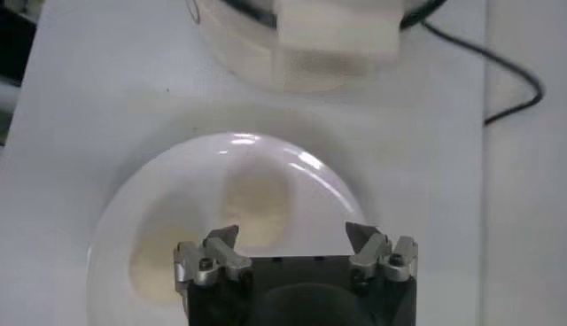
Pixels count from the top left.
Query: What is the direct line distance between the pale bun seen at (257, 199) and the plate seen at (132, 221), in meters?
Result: roughly 0.138 m
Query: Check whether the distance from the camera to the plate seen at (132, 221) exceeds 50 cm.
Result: nope
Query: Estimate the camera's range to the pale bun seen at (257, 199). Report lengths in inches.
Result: roughly 13.6 in
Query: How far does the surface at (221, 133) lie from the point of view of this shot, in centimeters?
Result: roughly 36.0 cm
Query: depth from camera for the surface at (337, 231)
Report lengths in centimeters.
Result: roughly 34.9 cm
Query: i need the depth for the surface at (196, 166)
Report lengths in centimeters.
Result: roughly 33.1 cm
